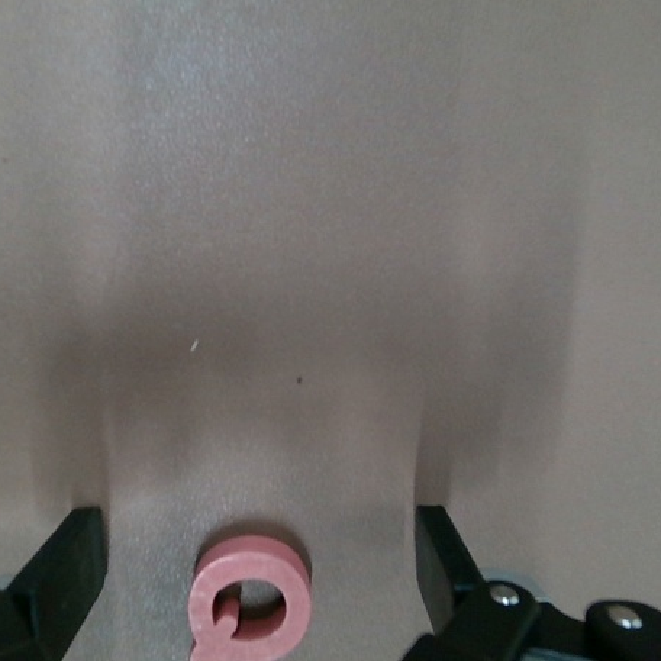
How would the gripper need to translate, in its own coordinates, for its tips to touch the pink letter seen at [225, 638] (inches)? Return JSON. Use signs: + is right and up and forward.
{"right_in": -0.3, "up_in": -0.8, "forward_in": -0.9}
